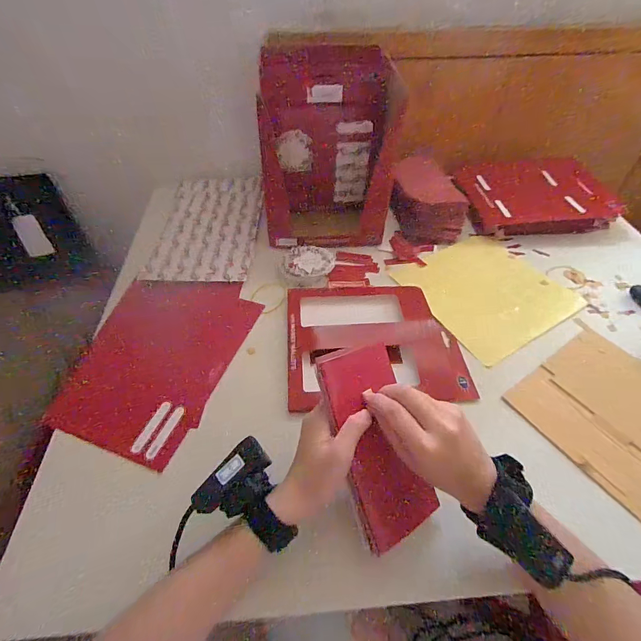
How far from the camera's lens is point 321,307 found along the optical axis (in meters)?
0.526

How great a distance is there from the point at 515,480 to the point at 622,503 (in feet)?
0.553

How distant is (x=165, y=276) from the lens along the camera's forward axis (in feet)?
1.862

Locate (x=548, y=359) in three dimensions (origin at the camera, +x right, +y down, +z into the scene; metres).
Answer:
(0.306, 0.053, 0.478)

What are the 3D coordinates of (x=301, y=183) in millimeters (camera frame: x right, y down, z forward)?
(-34, -242, 627)

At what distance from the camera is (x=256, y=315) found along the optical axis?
0.526 meters

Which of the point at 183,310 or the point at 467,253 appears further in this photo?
the point at 467,253

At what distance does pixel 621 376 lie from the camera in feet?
1.507

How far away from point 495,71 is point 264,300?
623mm

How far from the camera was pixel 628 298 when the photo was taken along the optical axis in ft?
1.841

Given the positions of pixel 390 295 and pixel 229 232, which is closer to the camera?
pixel 390 295

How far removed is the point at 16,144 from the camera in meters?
0.506

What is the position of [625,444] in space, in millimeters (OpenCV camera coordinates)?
(348, 141, 406)

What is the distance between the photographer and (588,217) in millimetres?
665

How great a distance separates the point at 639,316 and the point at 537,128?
15.59 inches

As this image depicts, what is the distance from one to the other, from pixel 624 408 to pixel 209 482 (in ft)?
1.580

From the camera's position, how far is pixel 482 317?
0.527 meters

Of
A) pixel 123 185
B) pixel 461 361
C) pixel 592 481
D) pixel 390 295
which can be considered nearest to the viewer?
pixel 592 481

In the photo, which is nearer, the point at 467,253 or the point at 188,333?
the point at 188,333

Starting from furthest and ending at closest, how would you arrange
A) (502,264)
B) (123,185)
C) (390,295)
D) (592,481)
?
(123,185), (502,264), (390,295), (592,481)

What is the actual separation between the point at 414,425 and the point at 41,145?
66.0 centimetres

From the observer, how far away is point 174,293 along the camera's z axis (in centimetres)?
52.6

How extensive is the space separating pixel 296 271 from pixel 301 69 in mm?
310
